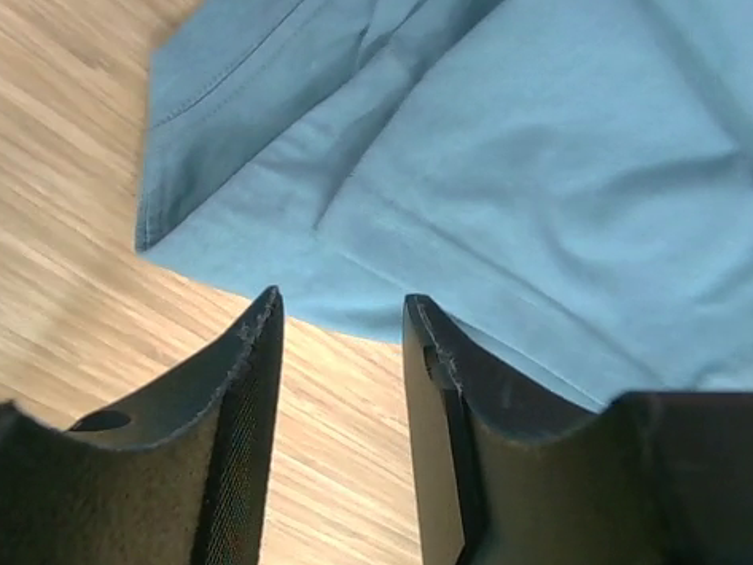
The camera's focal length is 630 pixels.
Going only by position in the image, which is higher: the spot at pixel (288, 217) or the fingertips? the spot at pixel (288, 217)
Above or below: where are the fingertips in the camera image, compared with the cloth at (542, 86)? below
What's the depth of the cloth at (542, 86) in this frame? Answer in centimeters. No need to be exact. about 22 cm
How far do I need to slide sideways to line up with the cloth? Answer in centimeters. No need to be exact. 7 cm to the right
